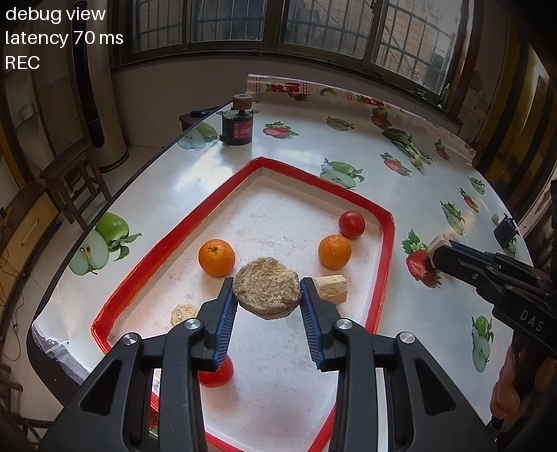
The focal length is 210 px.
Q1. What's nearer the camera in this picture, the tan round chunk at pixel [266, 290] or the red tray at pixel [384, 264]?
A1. tan round chunk

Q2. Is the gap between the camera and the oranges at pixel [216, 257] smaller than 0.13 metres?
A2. No

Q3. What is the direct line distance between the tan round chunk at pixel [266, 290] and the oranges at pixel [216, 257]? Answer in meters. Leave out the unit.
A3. 0.093

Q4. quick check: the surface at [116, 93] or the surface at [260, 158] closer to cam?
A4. surface at [260, 158]

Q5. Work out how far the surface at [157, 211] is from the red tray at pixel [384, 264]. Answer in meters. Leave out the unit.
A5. 0.277

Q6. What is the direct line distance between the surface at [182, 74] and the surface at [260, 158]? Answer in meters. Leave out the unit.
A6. 1.473

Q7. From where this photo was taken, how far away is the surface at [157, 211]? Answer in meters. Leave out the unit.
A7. 0.249

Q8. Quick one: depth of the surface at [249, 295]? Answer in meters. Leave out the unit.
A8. 0.102

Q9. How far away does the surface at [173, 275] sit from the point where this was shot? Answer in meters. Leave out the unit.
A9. 0.197

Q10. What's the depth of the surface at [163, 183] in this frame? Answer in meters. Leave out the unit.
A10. 0.276

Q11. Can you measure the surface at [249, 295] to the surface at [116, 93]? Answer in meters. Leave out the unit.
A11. 2.179

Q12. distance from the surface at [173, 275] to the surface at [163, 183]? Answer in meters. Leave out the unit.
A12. 0.147

